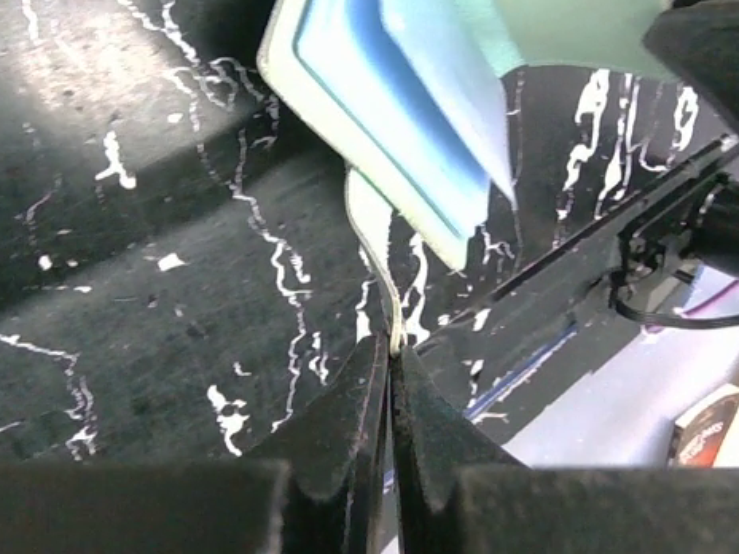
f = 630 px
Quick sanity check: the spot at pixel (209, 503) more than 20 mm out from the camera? Yes
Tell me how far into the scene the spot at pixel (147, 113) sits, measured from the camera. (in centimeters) Approximately 16.5 cm
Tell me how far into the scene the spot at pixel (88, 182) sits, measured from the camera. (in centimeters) Approximately 16.3 cm
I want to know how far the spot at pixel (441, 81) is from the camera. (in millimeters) Approximately 183 mm
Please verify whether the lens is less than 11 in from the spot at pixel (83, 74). Yes
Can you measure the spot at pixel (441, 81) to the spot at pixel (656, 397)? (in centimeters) Approximately 49.0 cm
